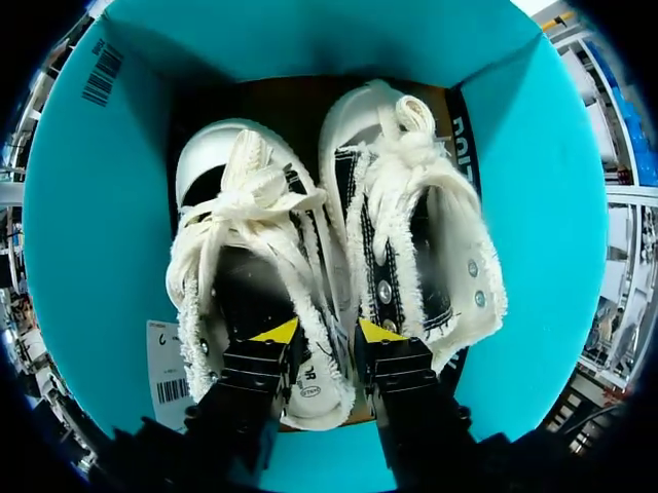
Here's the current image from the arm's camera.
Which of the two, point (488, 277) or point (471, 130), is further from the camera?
Point (471, 130)

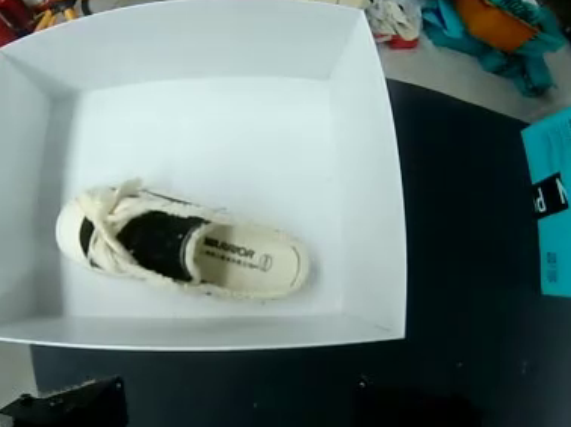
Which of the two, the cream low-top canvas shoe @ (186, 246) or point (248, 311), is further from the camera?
Point (248, 311)

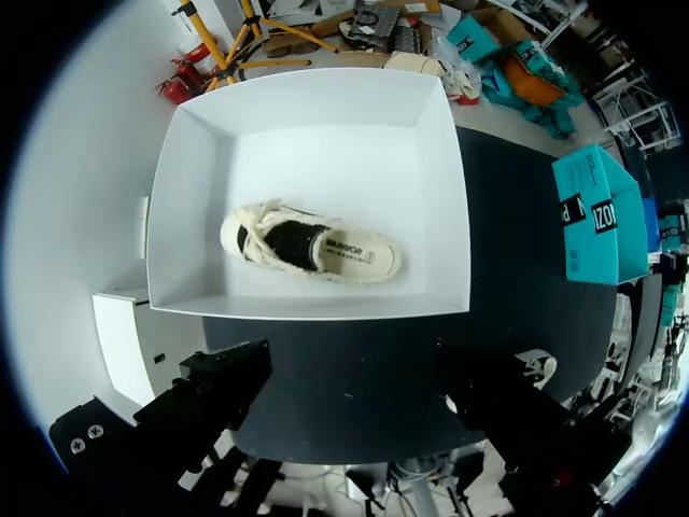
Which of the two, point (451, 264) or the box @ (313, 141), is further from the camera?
The box @ (313, 141)

